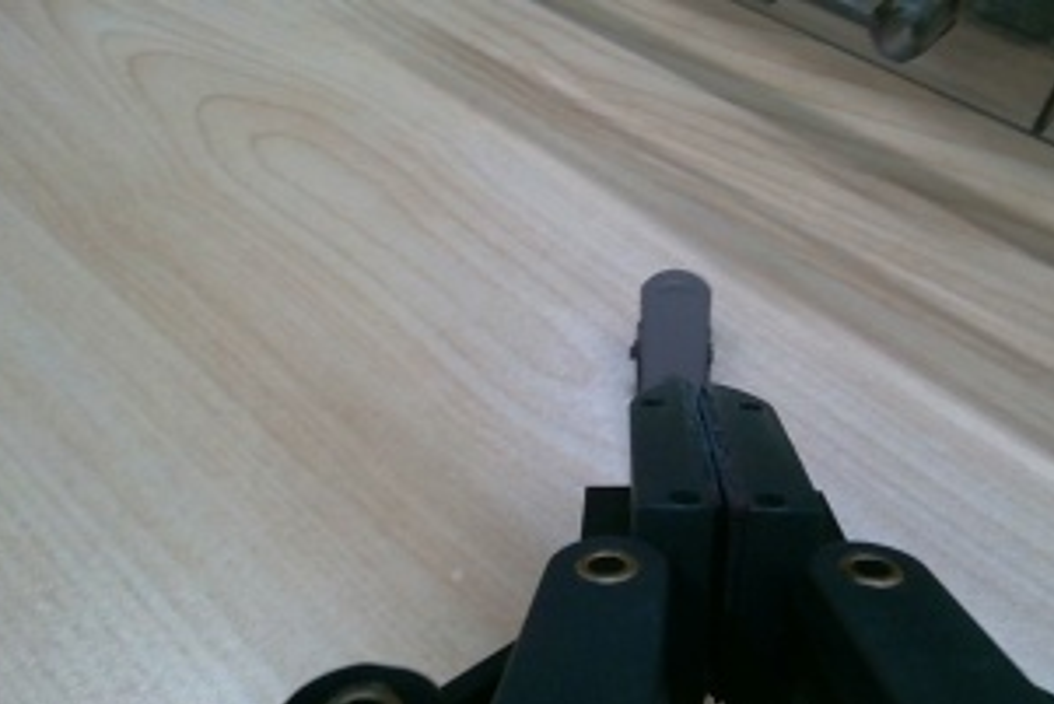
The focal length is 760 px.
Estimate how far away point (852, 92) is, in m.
0.177
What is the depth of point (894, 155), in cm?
16.5
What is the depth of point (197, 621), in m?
0.113
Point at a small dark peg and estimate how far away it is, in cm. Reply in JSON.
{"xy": [674, 323], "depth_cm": 11.1}
